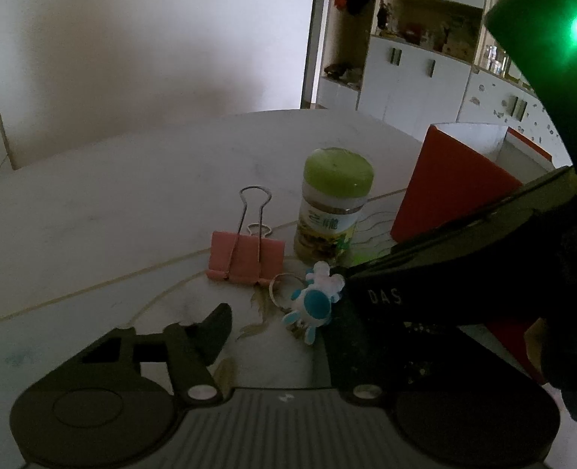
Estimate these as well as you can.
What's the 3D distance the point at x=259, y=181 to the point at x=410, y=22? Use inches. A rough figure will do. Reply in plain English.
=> I'd say 104 in.
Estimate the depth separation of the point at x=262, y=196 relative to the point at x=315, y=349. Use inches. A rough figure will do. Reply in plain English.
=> Estimated 4 in.
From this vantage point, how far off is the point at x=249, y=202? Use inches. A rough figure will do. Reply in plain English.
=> Somewhere near 10 in.
